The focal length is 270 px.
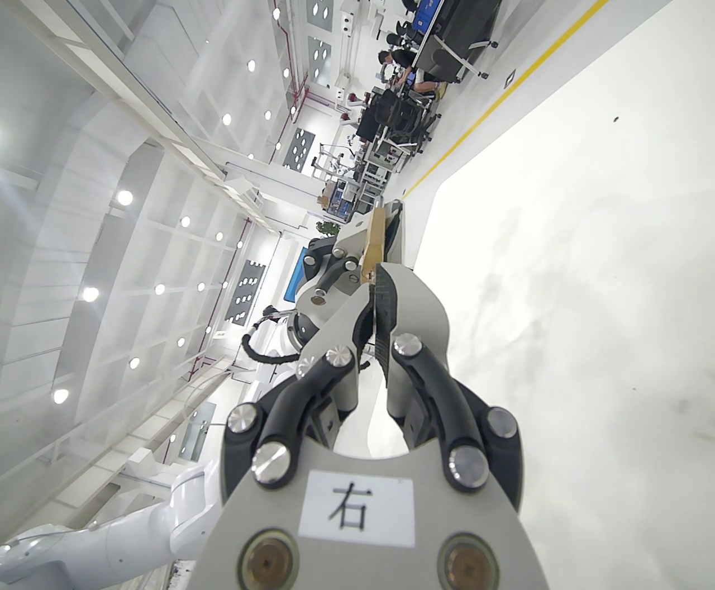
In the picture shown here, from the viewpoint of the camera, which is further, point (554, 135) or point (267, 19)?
point (267, 19)

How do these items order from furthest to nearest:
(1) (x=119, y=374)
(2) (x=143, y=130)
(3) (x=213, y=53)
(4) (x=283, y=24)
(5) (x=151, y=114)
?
(4) (x=283, y=24) → (1) (x=119, y=374) → (3) (x=213, y=53) → (2) (x=143, y=130) → (5) (x=151, y=114)

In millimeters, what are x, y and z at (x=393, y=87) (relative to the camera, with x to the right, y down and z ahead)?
(456, -3001, 4030)

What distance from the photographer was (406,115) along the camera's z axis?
3.970 m

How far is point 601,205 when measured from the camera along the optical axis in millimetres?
200

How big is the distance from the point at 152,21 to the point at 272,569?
417.6cm

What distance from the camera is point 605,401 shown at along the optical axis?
6.28 inches

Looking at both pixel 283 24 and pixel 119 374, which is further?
pixel 283 24

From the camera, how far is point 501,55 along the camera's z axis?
229.5cm

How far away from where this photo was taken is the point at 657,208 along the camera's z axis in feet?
0.522

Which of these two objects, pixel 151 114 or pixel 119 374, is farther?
pixel 119 374

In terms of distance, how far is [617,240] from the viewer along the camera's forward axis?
181mm

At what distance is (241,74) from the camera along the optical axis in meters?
4.054

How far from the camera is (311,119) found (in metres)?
5.921

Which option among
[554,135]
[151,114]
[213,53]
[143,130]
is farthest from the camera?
[213,53]

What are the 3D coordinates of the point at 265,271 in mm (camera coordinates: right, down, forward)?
(-2283, -255, 6186)

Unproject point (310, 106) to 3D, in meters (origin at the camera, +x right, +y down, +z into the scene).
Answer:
(-1.206, -3.965, 5.909)

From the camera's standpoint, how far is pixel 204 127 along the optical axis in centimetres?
372.8

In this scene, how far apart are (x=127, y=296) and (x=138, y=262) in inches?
20.00

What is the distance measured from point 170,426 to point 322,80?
7505 millimetres

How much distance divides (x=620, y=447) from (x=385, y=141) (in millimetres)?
4662

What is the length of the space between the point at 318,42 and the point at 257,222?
12.737ft

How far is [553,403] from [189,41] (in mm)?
4584
